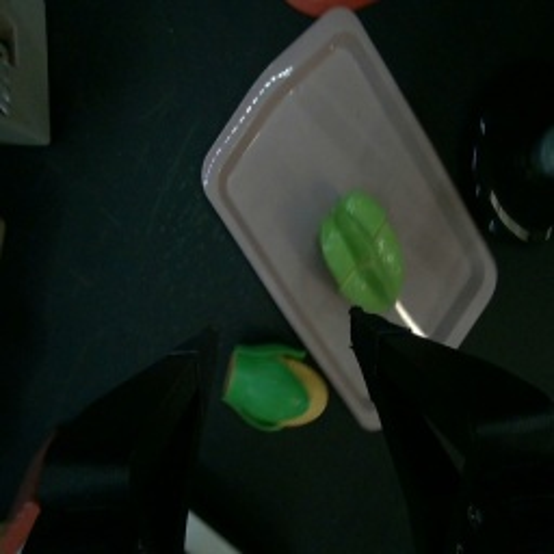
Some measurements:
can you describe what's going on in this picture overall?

it's a dim view of a dark surface with a pale rectangular tray that has a bright green toy-like item on it. a green and yellow toy that looks like corn lies beside the tray, and black gripper fingers reach in from the bottom. parts of a few other objects show around the edges.

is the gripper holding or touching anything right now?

nothing that i can see

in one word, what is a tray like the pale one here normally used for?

serving

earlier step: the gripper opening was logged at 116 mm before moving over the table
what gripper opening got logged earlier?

the gripper opening was logged at 116 mm.

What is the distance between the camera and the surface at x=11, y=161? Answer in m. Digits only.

0.249

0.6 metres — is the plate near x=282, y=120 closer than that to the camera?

Yes.

